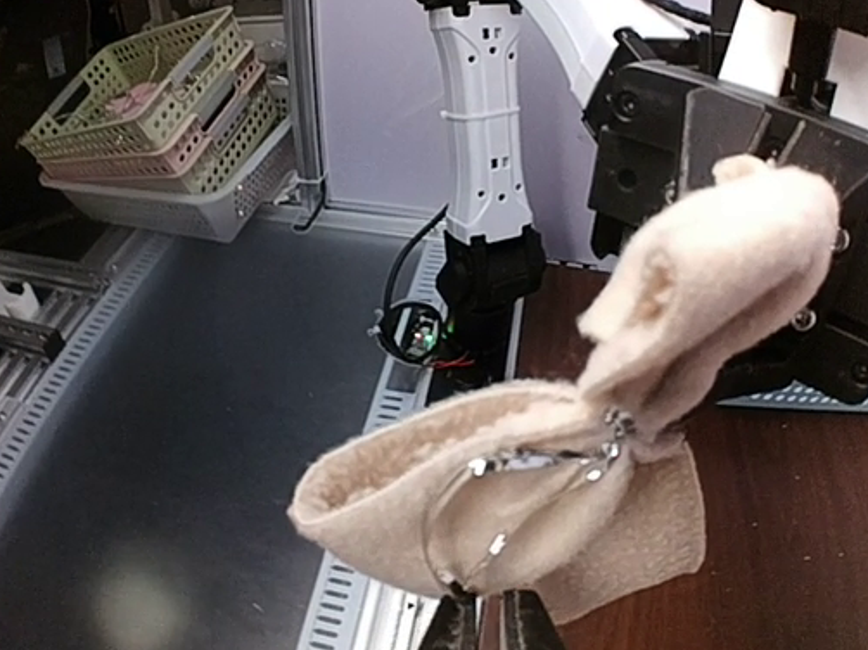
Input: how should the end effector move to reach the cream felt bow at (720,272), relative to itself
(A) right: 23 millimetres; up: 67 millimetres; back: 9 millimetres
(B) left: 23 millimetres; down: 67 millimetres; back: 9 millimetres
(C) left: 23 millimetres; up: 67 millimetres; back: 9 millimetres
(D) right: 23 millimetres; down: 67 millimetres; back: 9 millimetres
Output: A
